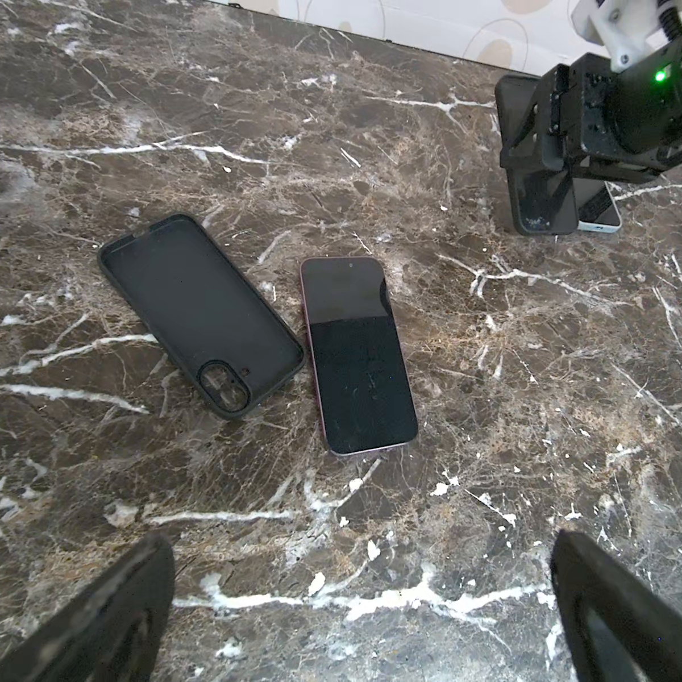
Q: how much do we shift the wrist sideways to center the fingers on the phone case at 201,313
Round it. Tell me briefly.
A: Probably 11 cm left.
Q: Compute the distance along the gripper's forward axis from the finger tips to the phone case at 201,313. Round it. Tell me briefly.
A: Approximately 19 cm.
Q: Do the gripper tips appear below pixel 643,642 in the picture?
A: No.
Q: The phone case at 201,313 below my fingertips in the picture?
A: No.
